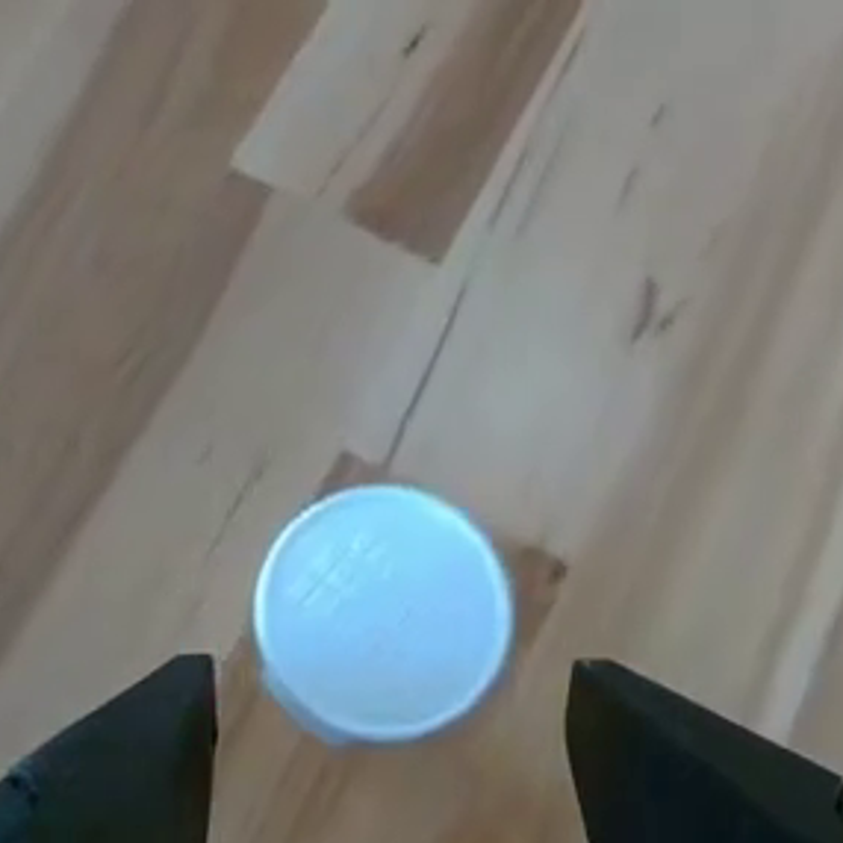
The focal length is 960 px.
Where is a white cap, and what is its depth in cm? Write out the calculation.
Position in the image: (384, 590)
Edge pixels: (254, 614), (511, 614)
Apparent size = 511 - 254 = 257 px
Actual size ~ 2.7 cm
Depth = focal length * actual size / apparent size = 960 * 2.7 / 257 = 10.1 cm
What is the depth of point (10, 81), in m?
0.184
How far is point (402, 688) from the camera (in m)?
0.097
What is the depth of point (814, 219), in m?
0.182
